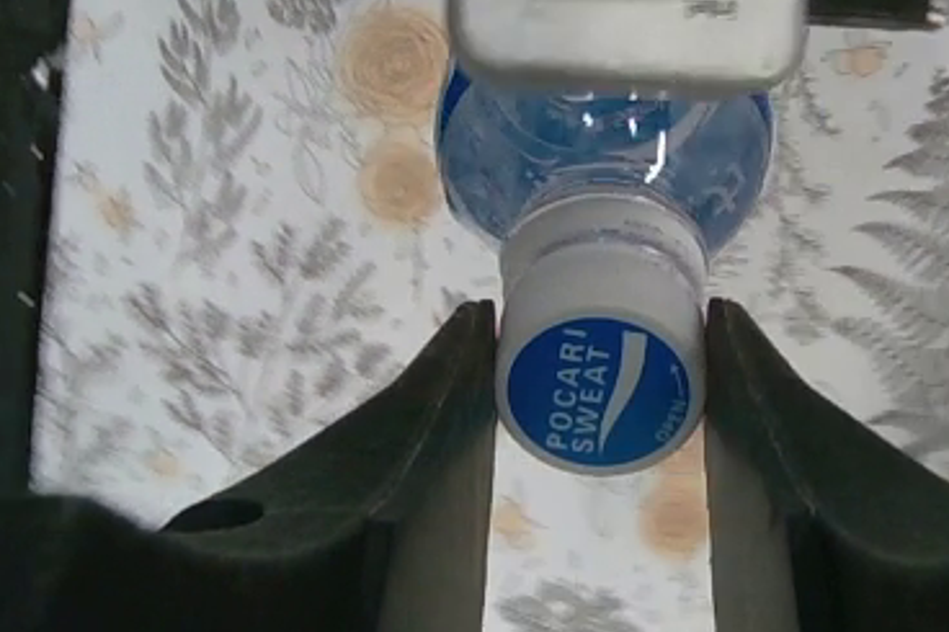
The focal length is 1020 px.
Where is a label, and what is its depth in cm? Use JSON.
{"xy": [599, 390], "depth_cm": 12.9}
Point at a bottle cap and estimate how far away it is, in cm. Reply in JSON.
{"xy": [604, 266], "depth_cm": 13.1}
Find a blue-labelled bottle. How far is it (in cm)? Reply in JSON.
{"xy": [604, 197], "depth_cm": 14.6}
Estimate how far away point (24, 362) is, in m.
0.363
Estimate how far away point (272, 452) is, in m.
0.378
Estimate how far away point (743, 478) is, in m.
0.100
